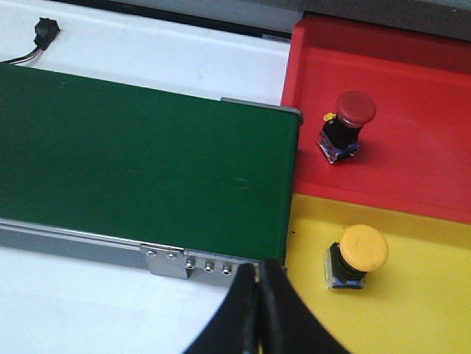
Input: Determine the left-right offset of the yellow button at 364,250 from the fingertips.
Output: 8.1 cm to the right.
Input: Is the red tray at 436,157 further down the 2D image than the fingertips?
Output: Nope.
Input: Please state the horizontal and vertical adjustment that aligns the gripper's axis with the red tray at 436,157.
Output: 19.7 cm to the right / 5.7 cm down.
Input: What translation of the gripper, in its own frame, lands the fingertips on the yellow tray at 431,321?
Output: 15.2 cm to the right / 16.8 cm down / 19.5 cm forward.
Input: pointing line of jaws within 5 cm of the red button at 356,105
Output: Nope.
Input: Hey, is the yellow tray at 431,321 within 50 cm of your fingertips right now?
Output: Yep.
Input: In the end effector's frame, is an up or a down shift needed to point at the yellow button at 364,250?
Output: Down.
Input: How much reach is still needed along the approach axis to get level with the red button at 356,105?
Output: 27.8 cm.
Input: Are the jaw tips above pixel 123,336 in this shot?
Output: Yep.
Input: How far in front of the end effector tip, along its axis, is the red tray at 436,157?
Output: 33.2 cm.
